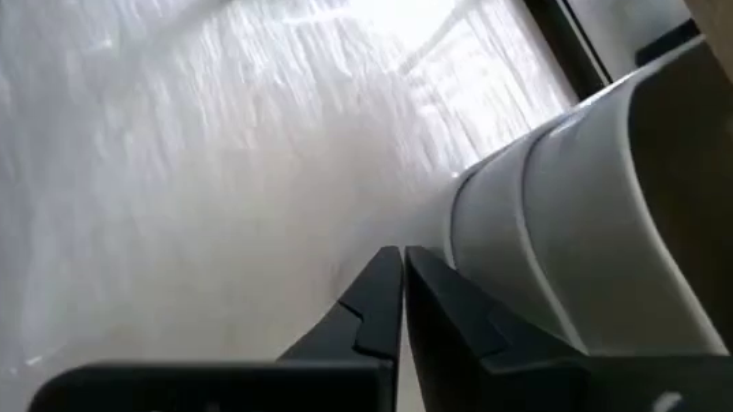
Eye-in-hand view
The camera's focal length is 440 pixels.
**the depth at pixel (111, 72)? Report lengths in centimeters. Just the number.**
16.5

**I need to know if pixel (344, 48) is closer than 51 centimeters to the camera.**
yes

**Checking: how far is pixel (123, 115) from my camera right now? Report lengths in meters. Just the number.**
0.162

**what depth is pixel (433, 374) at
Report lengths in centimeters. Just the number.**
8.4

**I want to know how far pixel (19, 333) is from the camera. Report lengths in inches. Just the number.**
5.1

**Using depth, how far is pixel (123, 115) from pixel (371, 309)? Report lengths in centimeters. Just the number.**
13.5

